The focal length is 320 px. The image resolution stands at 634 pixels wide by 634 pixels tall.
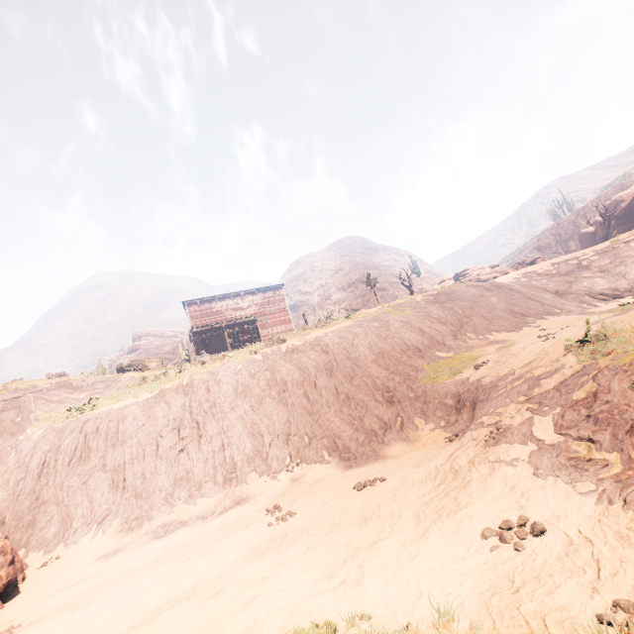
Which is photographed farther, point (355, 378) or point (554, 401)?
point (355, 378)

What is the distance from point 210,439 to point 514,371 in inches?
431

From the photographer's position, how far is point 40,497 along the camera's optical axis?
11.7m

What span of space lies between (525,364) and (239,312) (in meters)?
27.6

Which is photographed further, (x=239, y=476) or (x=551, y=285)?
(x=551, y=285)

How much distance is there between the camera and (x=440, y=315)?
1788cm

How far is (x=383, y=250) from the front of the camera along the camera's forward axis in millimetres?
73125

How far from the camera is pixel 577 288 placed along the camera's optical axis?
23547 millimetres

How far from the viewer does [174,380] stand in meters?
15.9

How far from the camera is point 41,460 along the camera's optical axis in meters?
12.9

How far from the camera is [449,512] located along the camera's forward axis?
517 centimetres

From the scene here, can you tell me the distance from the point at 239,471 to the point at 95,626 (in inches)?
253

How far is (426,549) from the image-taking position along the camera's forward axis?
176 inches

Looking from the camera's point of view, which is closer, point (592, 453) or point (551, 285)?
point (592, 453)

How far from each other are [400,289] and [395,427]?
3613cm

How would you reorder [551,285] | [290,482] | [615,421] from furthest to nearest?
[551,285] → [290,482] → [615,421]

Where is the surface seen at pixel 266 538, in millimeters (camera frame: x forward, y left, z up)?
(6578, 1038, -4594)

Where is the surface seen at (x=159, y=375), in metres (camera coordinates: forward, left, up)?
(17.88, 8.85, -3.32)

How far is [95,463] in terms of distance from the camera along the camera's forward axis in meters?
12.2

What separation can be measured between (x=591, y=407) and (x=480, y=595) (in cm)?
350

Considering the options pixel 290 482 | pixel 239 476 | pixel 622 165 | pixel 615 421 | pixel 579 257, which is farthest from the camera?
pixel 622 165

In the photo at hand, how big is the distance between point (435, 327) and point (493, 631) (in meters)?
15.0

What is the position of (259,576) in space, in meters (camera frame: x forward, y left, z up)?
(5.12, 0.94, -4.18)
